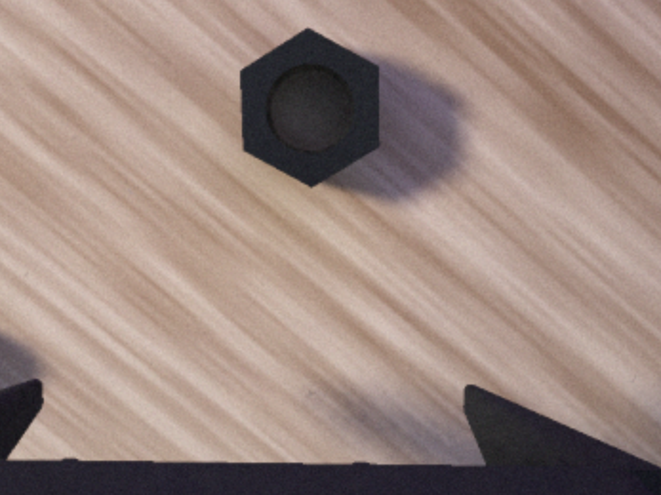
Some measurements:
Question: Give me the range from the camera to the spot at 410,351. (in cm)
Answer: Approximately 17.0 centimeters.

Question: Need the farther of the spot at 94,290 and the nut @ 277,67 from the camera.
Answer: The spot at 94,290.

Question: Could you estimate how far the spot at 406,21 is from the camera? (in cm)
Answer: Approximately 15.3 centimeters.

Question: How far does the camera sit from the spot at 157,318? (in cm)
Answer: Approximately 16.7 centimeters.

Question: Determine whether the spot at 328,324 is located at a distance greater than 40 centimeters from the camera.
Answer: No.

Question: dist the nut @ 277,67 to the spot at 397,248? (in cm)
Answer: Approximately 5.8 centimeters.

